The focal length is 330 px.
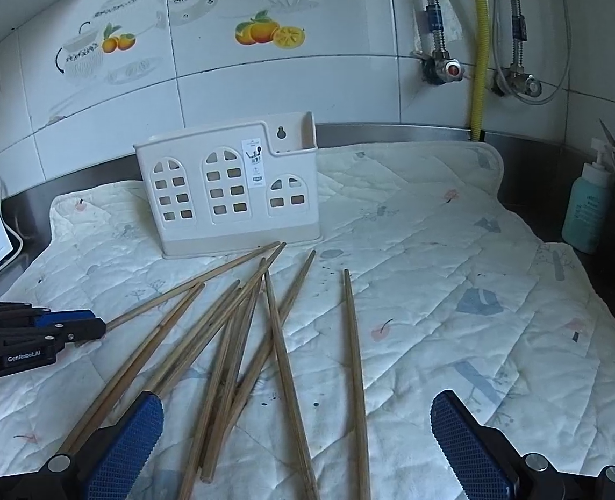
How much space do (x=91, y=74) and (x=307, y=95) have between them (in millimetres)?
371

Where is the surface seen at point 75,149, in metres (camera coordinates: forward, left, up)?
(0.480, 0.418, 0.205)

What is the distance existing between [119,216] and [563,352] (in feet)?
2.02

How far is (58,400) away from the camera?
0.18 m

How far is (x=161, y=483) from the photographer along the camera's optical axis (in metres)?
0.14

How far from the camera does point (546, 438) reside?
0.449ft

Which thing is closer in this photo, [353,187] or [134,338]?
[134,338]

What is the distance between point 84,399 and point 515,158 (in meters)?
0.64

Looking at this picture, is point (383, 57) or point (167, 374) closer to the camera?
point (167, 374)

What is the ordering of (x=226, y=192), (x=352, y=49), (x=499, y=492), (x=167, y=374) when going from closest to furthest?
(x=499, y=492), (x=167, y=374), (x=226, y=192), (x=352, y=49)

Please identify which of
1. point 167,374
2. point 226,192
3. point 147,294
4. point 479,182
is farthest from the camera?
point 479,182

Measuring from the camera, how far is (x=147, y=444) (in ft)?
0.27

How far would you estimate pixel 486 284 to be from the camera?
27.9 centimetres

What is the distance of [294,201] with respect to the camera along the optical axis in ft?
1.16

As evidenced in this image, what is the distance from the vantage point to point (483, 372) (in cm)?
19.2

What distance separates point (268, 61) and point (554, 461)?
54.3 cm

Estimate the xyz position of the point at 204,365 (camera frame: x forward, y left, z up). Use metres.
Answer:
(0.219, 0.075, -0.082)

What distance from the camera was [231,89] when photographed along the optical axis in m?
0.45

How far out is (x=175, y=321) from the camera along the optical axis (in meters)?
0.26

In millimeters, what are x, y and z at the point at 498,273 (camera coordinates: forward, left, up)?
(292, -191, -17)

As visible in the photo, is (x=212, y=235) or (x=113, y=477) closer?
(x=113, y=477)

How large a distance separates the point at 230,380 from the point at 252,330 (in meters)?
0.06

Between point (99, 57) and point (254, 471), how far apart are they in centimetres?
61.0
